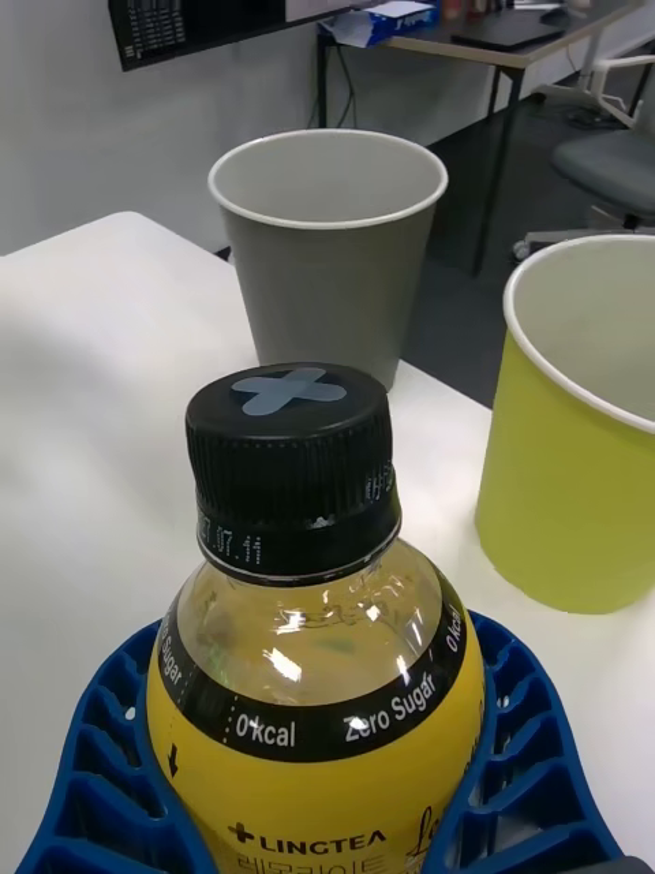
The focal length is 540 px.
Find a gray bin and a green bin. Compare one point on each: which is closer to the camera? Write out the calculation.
Gray bin: at (329, 261), depth ~ 42.5 cm
Green bin: at (565, 464), depth ~ 31.3 cm
Compare the depths: 31.3 < 42.5
Answer: green bin
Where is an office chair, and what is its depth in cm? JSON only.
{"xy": [606, 165], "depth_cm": 172.6}
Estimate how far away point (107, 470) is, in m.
0.538
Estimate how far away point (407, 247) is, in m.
0.443
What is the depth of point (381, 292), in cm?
46.4
